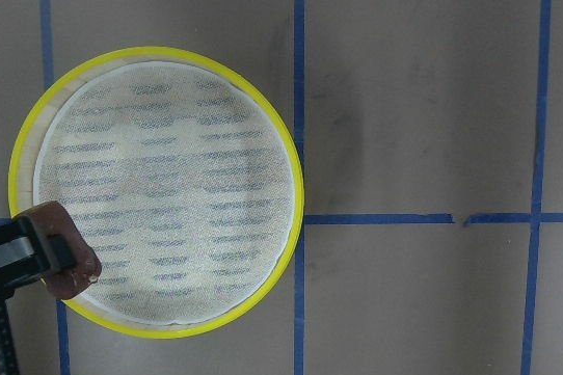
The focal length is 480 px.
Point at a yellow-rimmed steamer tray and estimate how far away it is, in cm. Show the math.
Pixel: (169, 160)
Opposite edges: (84, 64), (237, 316)
Size in the image = sqrt((237 - 84)**2 + (316 - 64)**2) = 295 px
Actual size ~ 22.5 cm
Depth = focal length * actual size / size in the image = 480 * 22.5 / 295 = 36.6 cm
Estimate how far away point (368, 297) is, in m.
0.491
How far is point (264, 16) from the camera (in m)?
0.455
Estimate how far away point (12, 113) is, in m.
0.467
